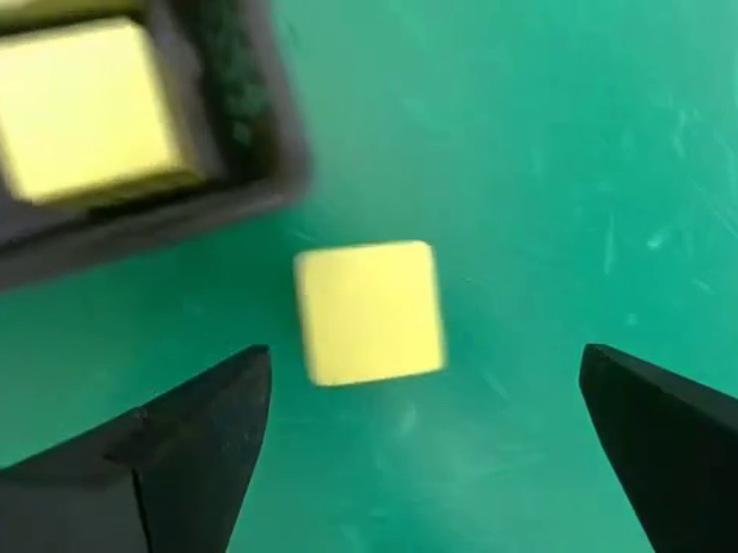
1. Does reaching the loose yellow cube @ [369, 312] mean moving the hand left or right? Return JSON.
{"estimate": "left"}
